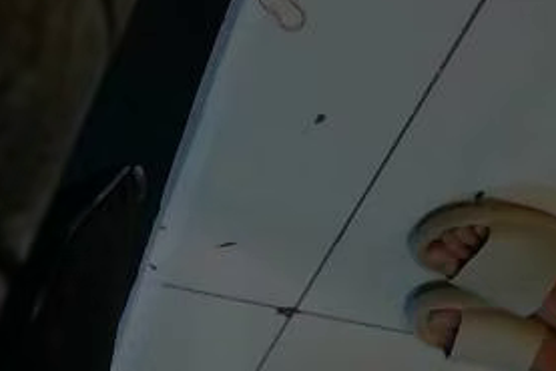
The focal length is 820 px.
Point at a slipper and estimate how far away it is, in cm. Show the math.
Location: (528, 247)
Opposite edges: (505, 307), (543, 212)
Size in pixels = √((543 − 505)² + (307 − 212)²) = 102 px
Physical size ≈ 10.5 cm
Depth = focal length × physical size ÷ size in pixels = 820 × 10.5 ÷ 102 = 84.4 cm
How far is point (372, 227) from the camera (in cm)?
77.5
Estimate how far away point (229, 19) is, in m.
0.657
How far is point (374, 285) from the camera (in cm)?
81.4
